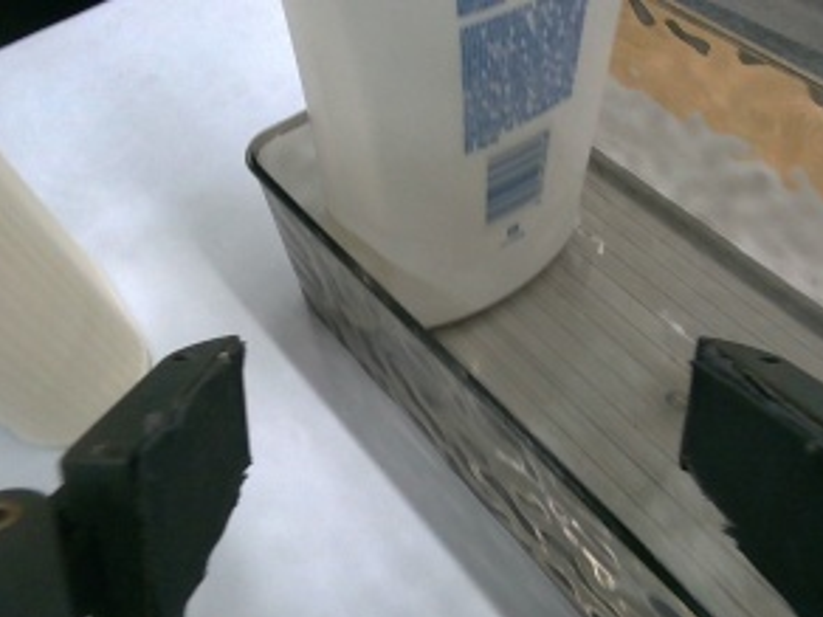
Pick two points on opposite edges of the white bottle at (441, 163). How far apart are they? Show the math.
Physical size: about 8.8 cm
Edges: (317, 163), (587, 163)
Apparent size = 587 - 317 = 270 px
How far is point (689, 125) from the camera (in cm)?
23.5
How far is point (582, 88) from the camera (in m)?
0.173
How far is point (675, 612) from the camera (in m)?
0.119
